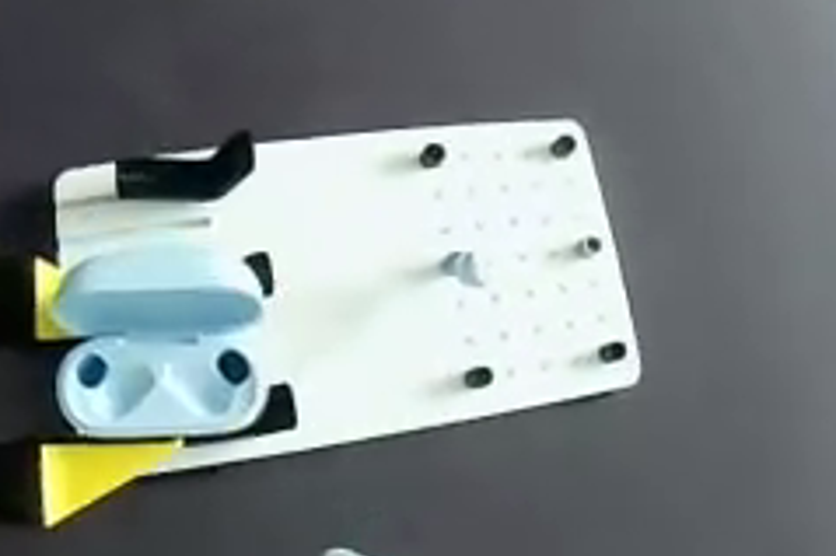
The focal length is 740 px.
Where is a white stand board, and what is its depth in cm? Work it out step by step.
Pixel: (379, 337)
Opposite edges: (321, 141), (373, 438)
Size in the image = √((373 - 321)² + (438 - 141)²) = 302 px
Physical size ≈ 15.7 cm
Distance = focal length × physical size / size in the image = 740 × 15.7 / 302 = 38.5 cm
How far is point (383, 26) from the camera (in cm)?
41.1
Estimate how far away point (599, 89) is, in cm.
43.3
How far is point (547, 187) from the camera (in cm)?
40.5
